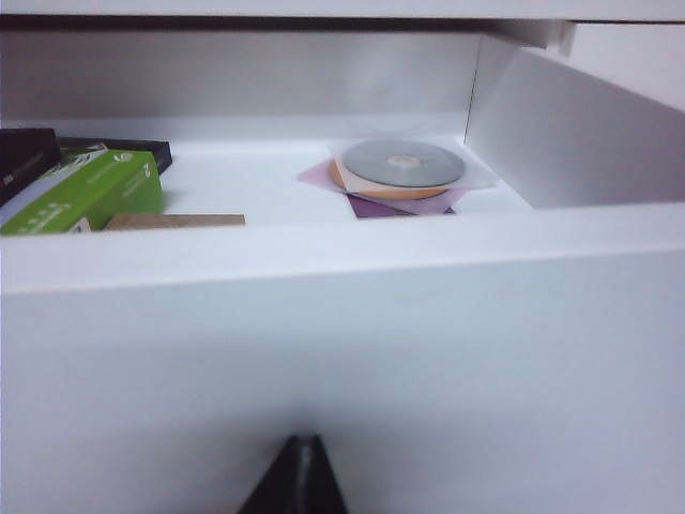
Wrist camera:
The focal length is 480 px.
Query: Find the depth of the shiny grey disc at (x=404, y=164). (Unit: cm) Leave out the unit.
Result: 46.0
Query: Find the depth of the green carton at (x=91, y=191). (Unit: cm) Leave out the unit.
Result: 28.8
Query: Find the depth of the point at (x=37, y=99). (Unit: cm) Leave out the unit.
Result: 45.3
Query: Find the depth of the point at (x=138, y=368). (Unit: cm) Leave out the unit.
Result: 8.6
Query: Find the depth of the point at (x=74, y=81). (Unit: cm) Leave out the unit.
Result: 45.2
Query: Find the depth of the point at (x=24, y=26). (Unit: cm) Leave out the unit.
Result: 42.1
